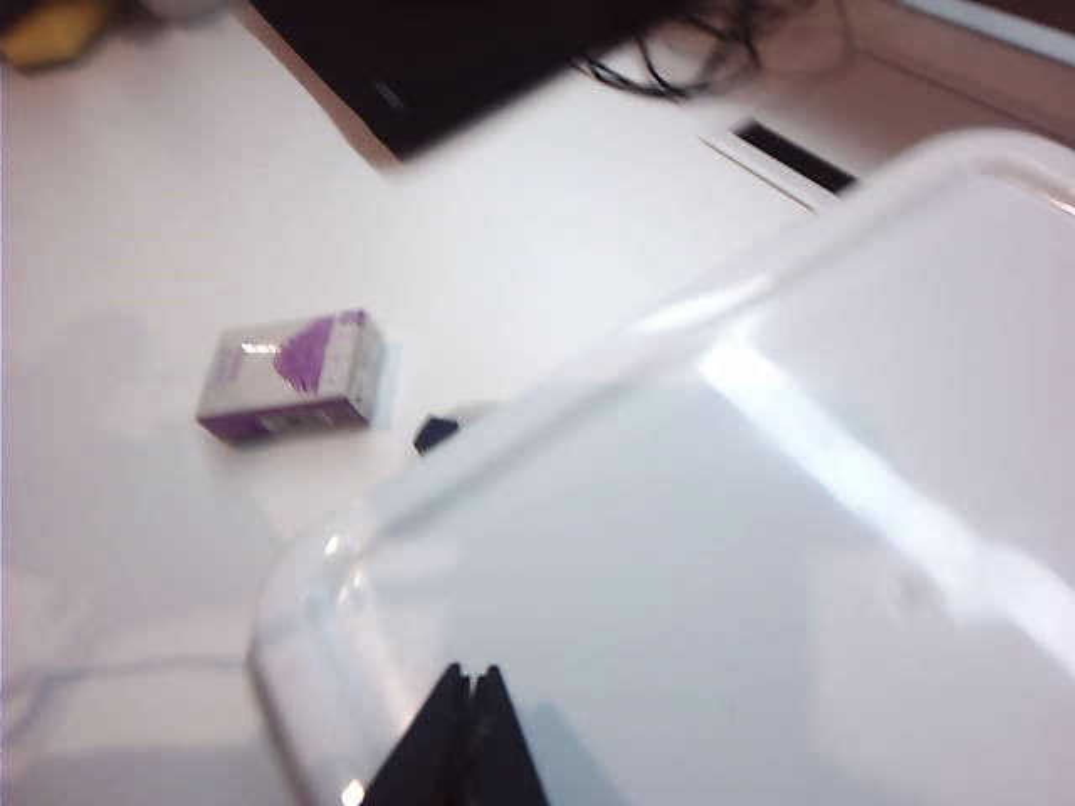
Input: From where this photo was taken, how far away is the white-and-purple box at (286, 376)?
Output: 35.6cm
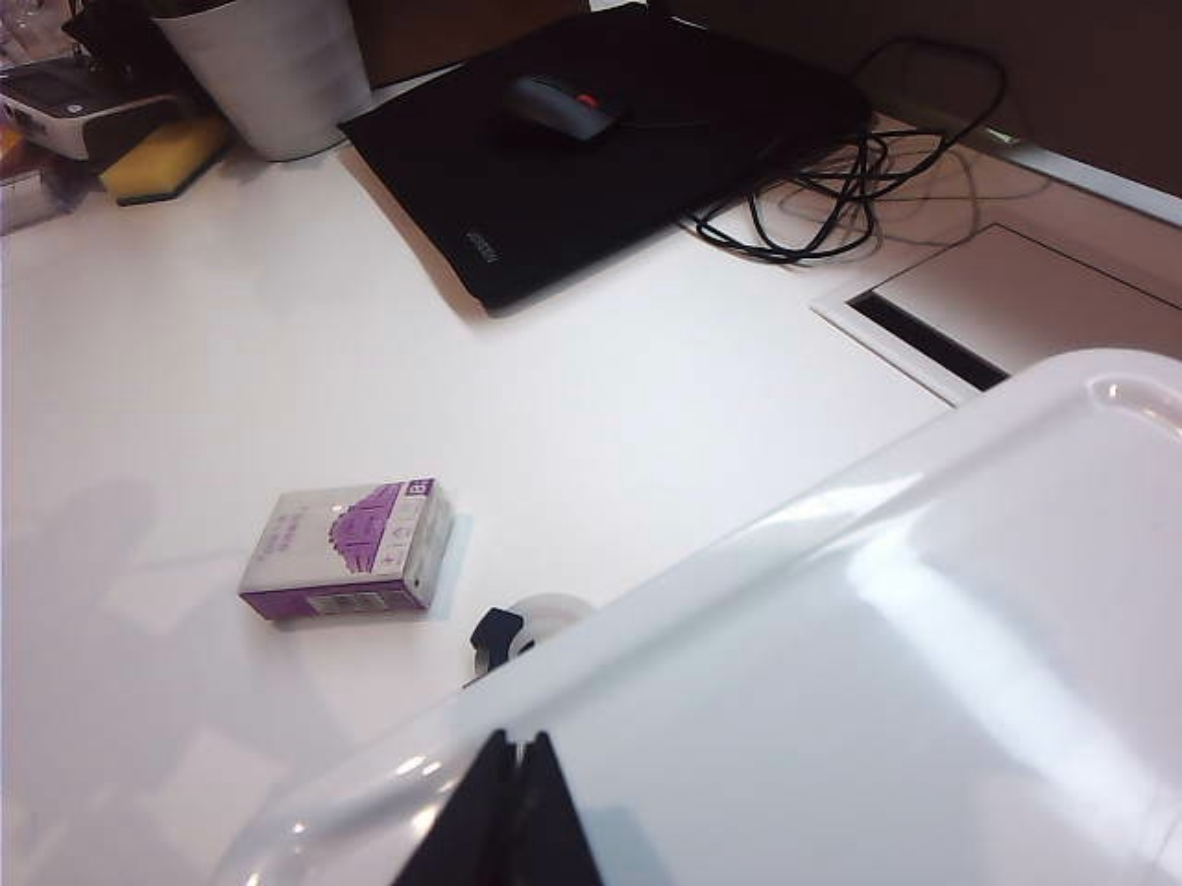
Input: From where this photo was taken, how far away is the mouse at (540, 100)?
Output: 58.5cm
